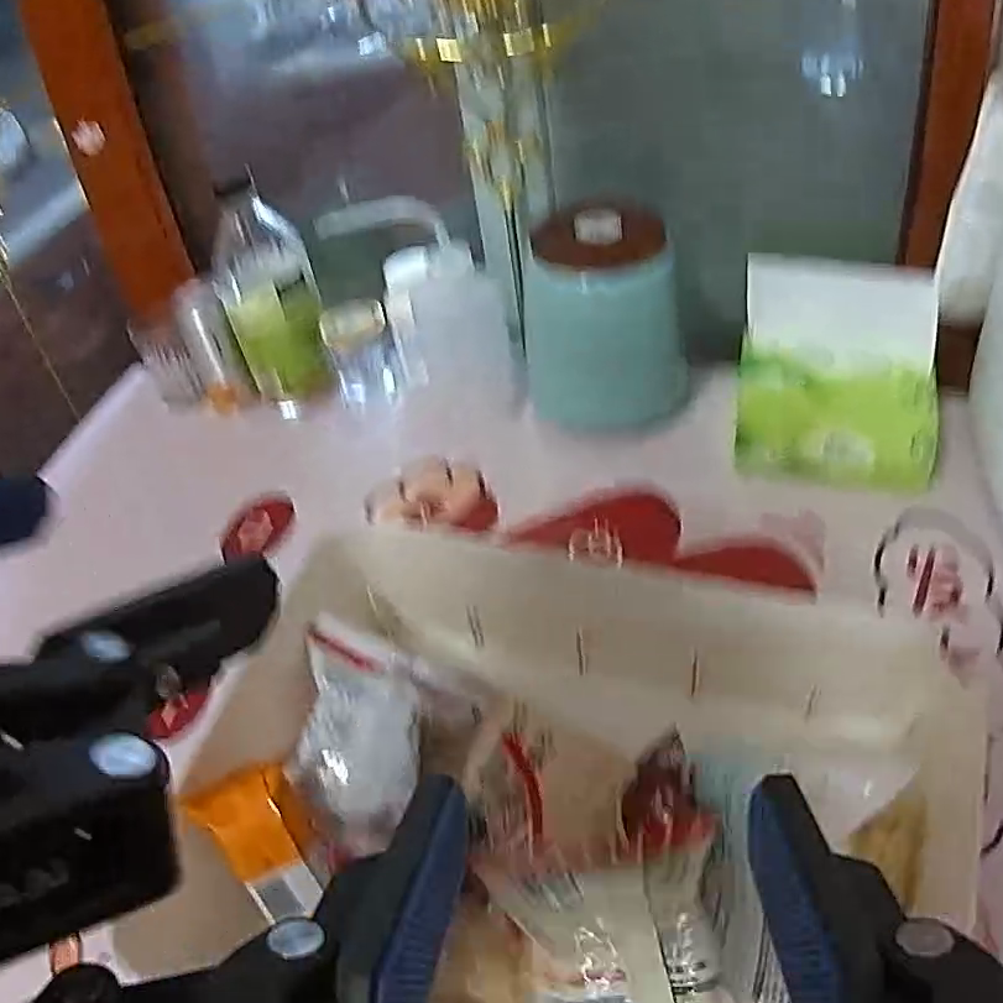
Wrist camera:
Before I do anything, I need to know how wide the teal canister at 606,361 is. Use millimeters. No need to be exact. Reply in plain English.
Edge to edge, the teal canister at 606,361 spans 98 mm.

Checking: how far is the tissue box at 834,401 from my camera right now (millimeters)? No need to be exact. Reply in plain English.
In this image, the depth of the tissue box at 834,401 is roughly 435 mm.

What's the distance to the teal canister at 606,361 from the camera position (millimeters)? No need to be exact. Reply in plain English.
Relative to the camera, the teal canister at 606,361 sits at a depth of 466 mm.

